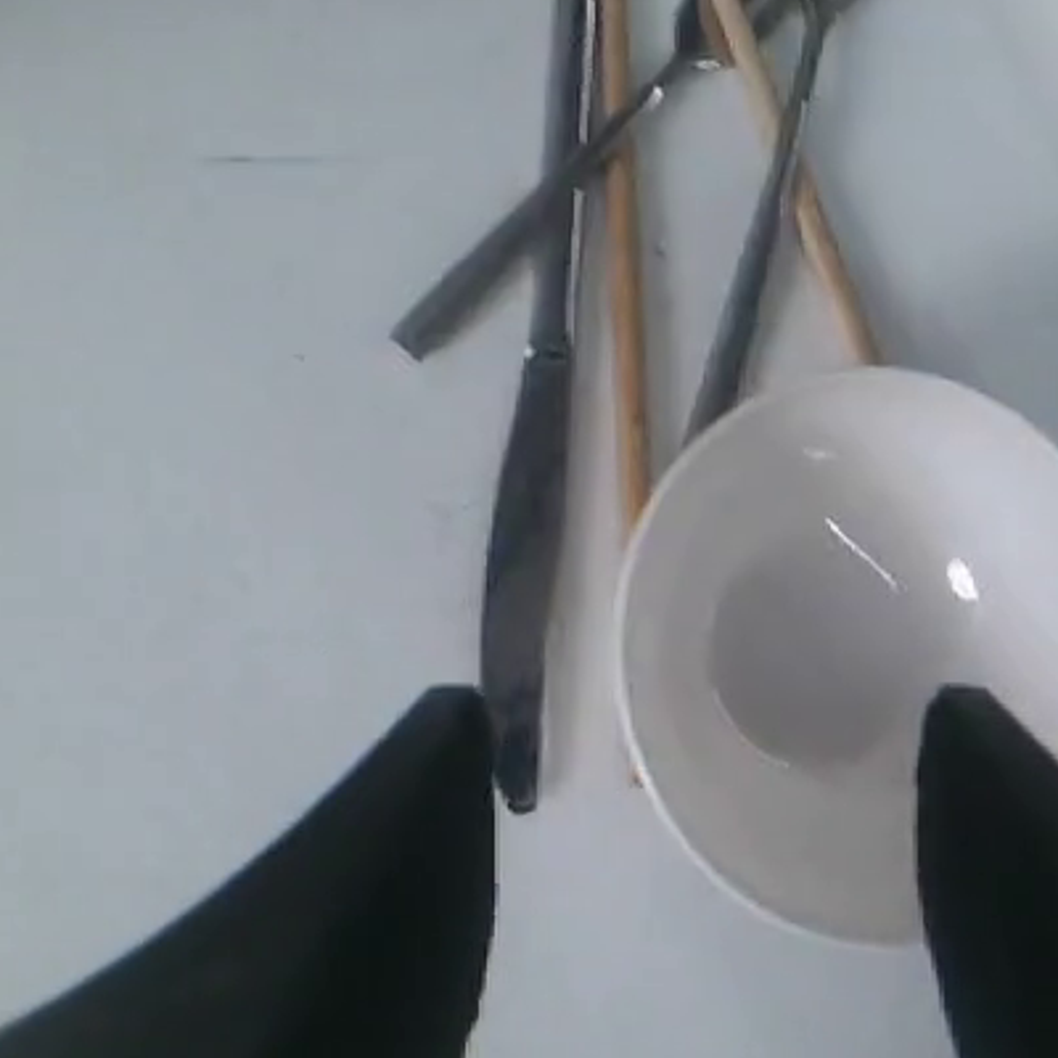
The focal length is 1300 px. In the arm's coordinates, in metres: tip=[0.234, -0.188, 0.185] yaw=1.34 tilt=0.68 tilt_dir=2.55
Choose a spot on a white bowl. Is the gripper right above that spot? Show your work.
White bowl: at (868, 543)
Spot straight below the gripper: (480, 790)
Offset right in the picture ≈ 0.082 m
Offset up in the picture ≈ 0.054 m
Picture right, in the arm's axes = (cos(yaw), sin(yaw)) = (cos(1.34), sin(1.34)) = (0.229, 0.973)
Picture up, in the arm's axes = (-sin(yaw), cos(yaw)) = (-0.973, 0.229)
Move = offset right × picture right + offset up × picture up = 0.082 × (0.229, 0.973) + 0.054 × (-0.973, 0.229) = (-0.034, 0.092) m
New position = tip + move = (0.234, -0.188) + (-0.034, 0.092) = (0.200, -0.096) m
Distance to move = √((-0.034)² + 0.092²) = 0.098 m
Lined up (within 0.02 m)? 0.098 ≥ 0.02, so no
